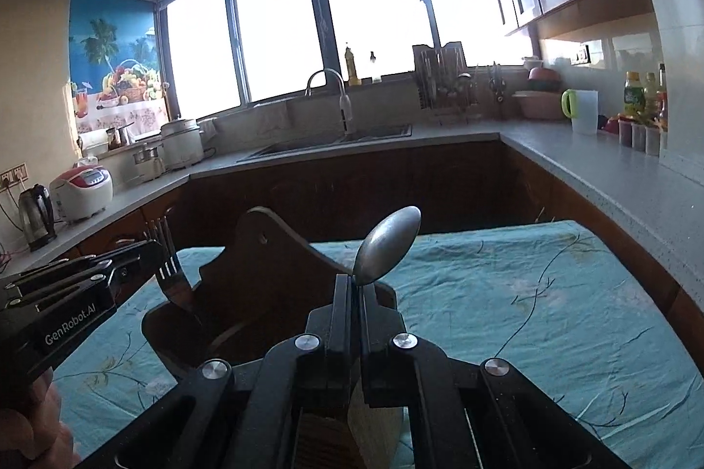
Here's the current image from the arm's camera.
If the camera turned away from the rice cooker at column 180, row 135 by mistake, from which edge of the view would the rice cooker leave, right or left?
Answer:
left
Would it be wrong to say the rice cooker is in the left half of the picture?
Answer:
no
